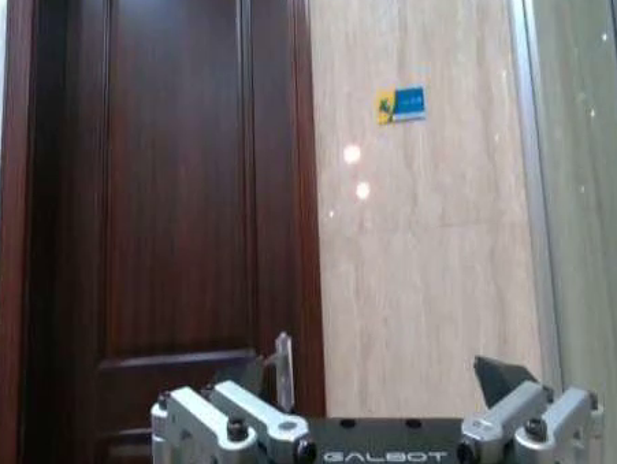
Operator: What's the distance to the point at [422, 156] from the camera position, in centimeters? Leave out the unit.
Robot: 109.6
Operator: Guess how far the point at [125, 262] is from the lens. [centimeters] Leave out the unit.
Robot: 129.8
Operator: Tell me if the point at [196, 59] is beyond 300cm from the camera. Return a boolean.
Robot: false
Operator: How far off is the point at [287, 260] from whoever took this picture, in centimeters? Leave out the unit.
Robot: 121.7
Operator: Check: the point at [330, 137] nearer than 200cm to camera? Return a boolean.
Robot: true
